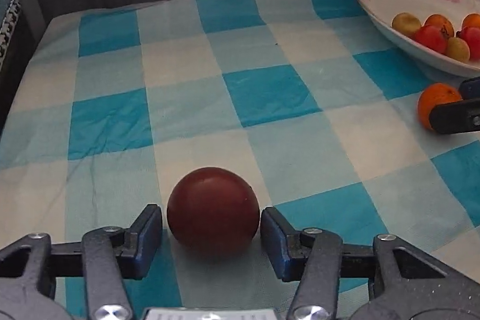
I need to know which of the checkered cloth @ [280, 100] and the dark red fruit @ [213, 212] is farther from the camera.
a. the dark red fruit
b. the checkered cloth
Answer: b. the checkered cloth
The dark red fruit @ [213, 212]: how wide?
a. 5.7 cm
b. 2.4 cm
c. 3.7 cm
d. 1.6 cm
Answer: c. 3.7 cm
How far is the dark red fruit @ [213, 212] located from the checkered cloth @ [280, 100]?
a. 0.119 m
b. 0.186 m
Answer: a. 0.119 m
